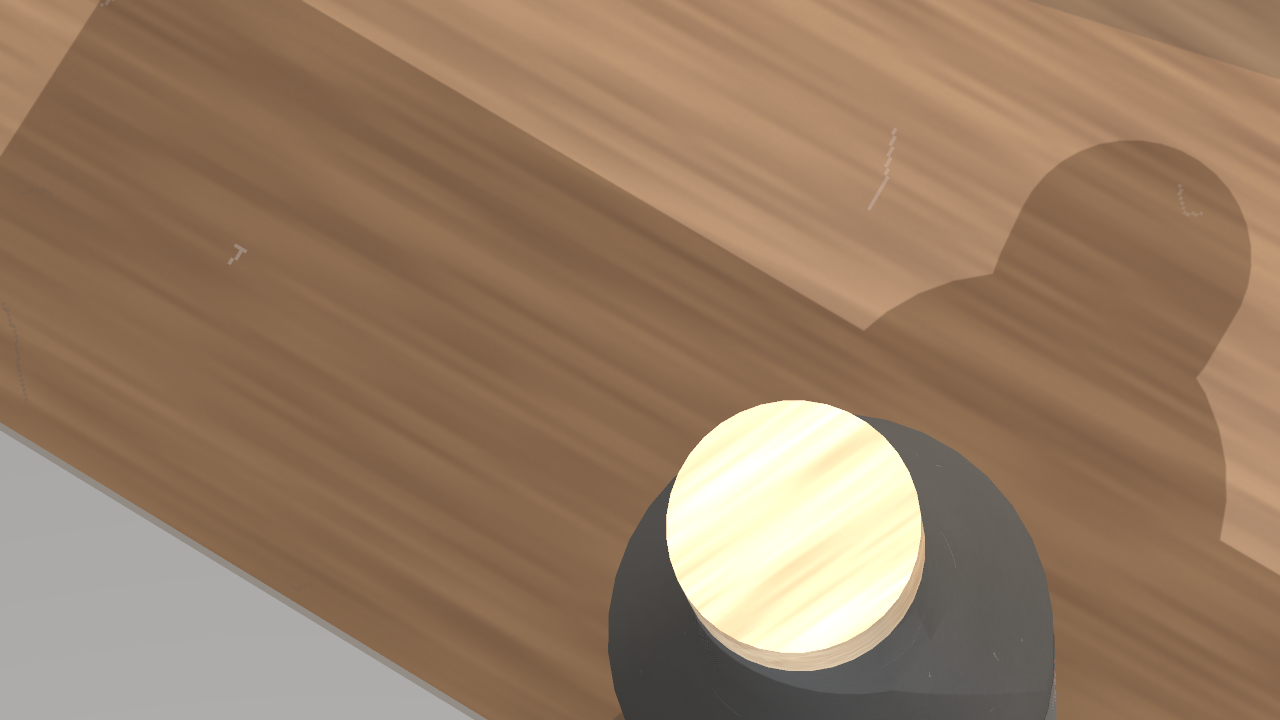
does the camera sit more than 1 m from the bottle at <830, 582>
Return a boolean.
false
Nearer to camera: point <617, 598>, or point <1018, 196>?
point <617, 598>
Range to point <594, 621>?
0.859 m
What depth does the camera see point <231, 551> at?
0.866 m
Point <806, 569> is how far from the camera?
0.624 m
